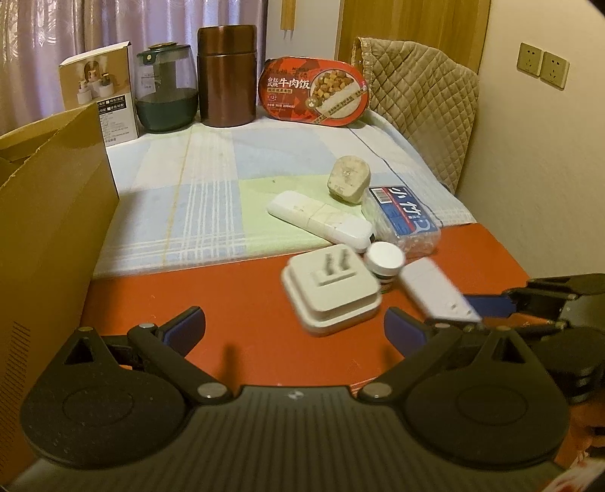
Exceeds 30 mm in width: the square white plug adapter @ (332,293)? Answer: Yes
Which object has the greater depth, the cardboard box @ (57,187) or the red meal box @ (314,91)? Reply in plain English. Answer: Of the cardboard box @ (57,187) and the red meal box @ (314,91), the one farther from the camera is the red meal box.
Distance of the square white plug adapter @ (332,293) from the lens? (Unit: millimeters) Reply in plain English. Answer: The square white plug adapter @ (332,293) is at a depth of 194 mm.
